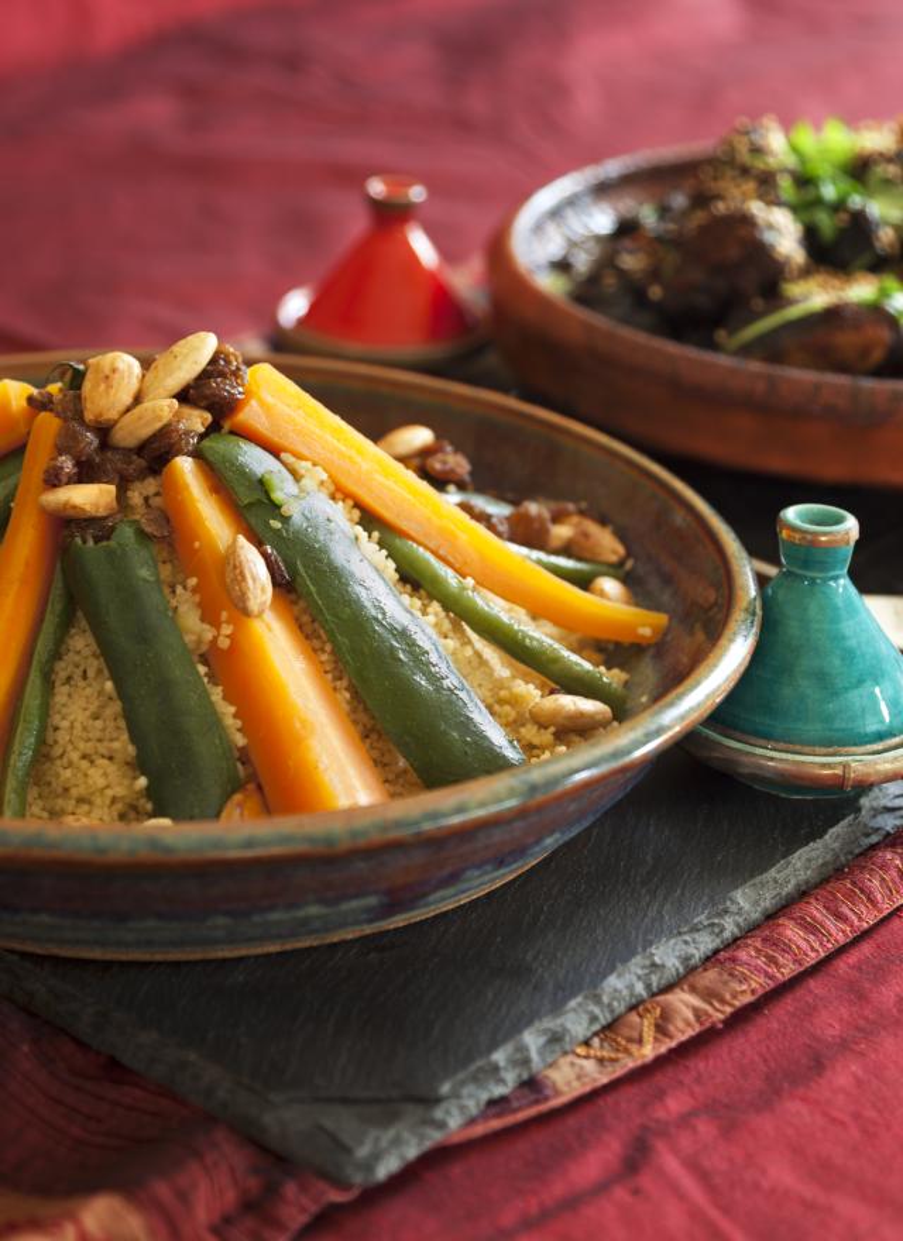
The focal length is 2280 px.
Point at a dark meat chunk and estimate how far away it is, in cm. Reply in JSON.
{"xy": [731, 261], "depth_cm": 87.5}
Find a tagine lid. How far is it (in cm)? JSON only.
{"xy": [385, 291], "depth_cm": 92.3}
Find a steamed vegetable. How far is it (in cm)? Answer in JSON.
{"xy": [422, 508], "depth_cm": 64.5}
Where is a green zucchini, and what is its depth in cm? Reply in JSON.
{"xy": [367, 621], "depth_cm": 60.0}
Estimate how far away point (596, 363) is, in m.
0.830
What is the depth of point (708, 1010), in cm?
58.3
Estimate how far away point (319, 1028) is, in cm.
55.9
